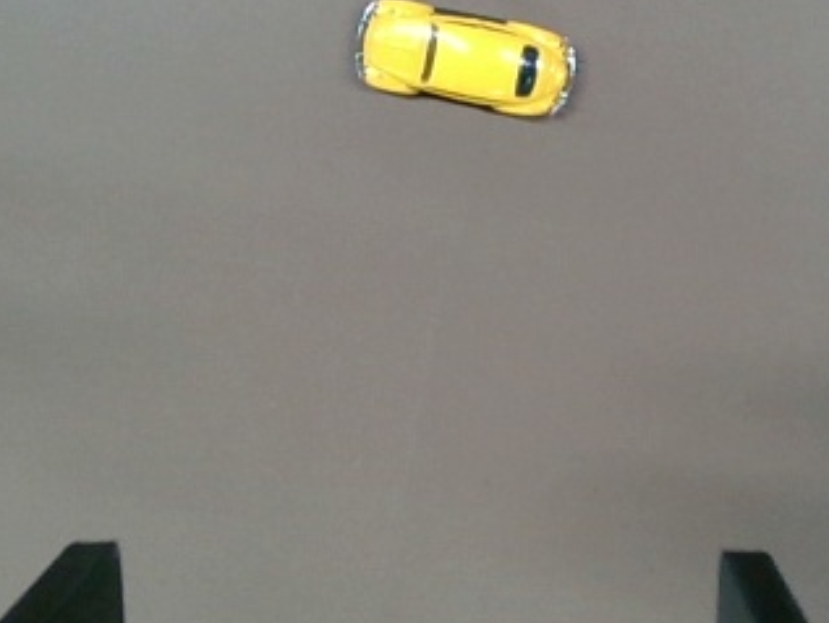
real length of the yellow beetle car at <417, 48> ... 114mm
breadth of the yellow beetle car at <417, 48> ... 45mm
